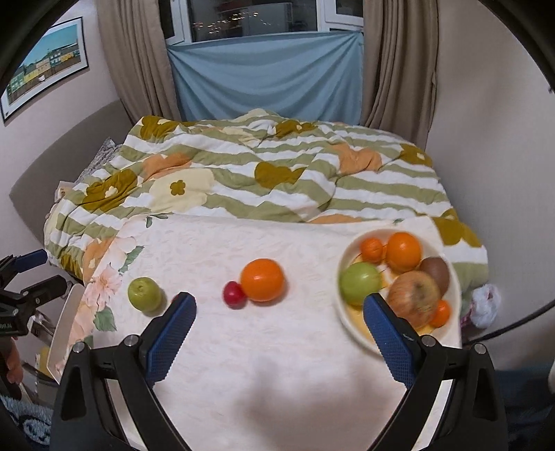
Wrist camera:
In this photo, of the reddish apple near 415,295 and the kiwi near 435,272, the one closer to the camera is the reddish apple.
From the lens, the cream bowl near 347,319 is about 8.7 inches away.
Comparing the green apple near 359,283 with the point at 364,182, the nearer to the camera is the green apple near 359,283.
Between the point at 350,98 and the point at 116,342, the greater distance from the camera belongs to the point at 350,98.
